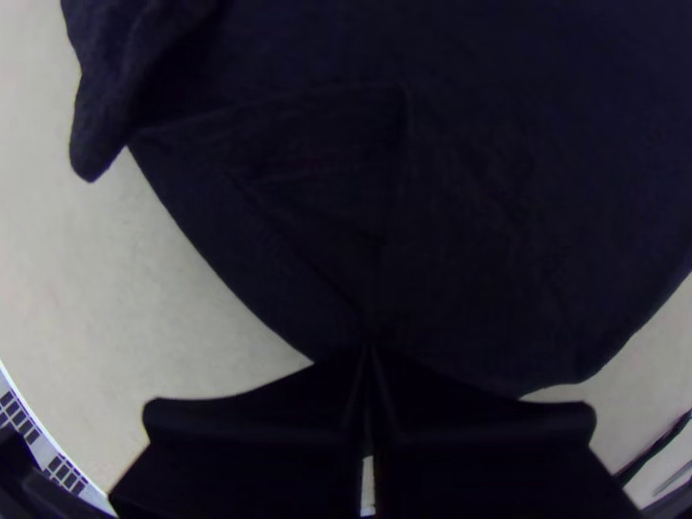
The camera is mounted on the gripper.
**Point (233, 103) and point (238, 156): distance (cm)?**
about 1.8 cm

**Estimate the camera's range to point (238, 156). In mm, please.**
about 99 mm

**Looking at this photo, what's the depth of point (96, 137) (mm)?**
about 67 mm

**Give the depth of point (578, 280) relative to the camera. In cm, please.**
about 10.3 cm

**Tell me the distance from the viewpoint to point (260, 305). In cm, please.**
about 11.3 cm

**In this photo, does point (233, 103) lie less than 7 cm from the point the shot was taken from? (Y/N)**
N

